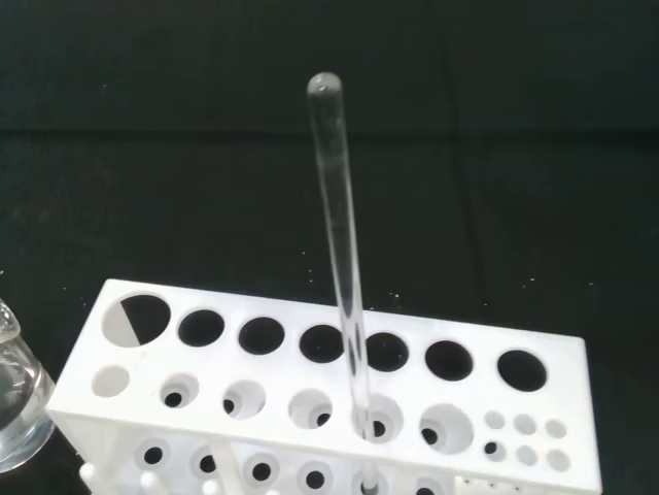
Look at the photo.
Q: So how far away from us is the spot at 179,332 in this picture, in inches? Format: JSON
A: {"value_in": 11}
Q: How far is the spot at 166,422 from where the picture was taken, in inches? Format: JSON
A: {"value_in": 10}
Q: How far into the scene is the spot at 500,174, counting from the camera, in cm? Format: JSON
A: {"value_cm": 48}
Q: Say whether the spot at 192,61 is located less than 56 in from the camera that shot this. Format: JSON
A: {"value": true}
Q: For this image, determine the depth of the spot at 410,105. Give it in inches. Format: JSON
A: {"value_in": 21}
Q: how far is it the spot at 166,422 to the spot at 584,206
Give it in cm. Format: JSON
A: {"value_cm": 34}
